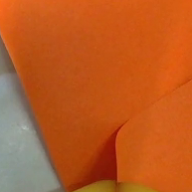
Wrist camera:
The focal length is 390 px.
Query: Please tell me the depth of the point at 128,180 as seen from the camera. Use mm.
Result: about 99 millimetres
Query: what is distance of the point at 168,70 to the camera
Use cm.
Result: about 10.8 centimetres
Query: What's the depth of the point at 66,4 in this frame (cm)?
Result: about 10.0 centimetres
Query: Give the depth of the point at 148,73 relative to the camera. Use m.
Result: about 0.105 metres
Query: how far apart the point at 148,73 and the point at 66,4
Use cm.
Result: about 2.9 centimetres
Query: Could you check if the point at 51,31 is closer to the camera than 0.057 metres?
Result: no
